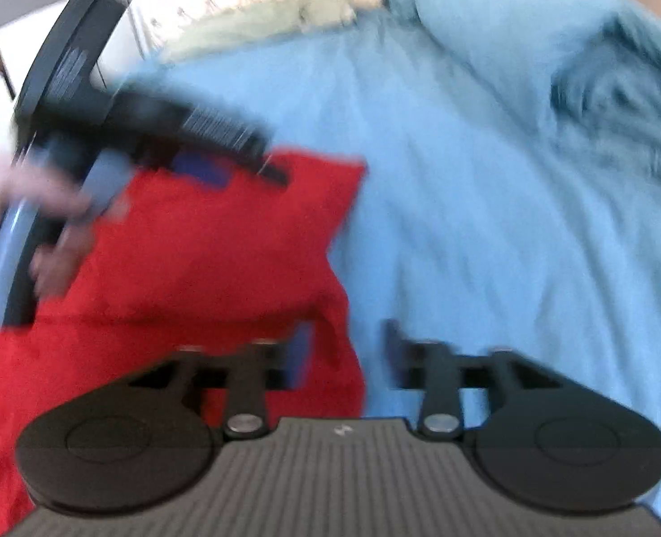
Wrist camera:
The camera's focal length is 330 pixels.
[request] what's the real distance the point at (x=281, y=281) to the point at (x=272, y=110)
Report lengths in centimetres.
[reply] about 33.3 centimetres
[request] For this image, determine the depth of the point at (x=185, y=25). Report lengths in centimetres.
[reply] about 112.6 centimetres
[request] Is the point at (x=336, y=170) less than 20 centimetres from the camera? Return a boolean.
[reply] false
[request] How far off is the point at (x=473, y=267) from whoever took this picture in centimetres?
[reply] about 19.9 centimetres
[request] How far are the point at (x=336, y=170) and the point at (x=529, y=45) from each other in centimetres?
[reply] about 23.0 centimetres
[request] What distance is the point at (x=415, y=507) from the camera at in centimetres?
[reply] about 3.8 centimetres
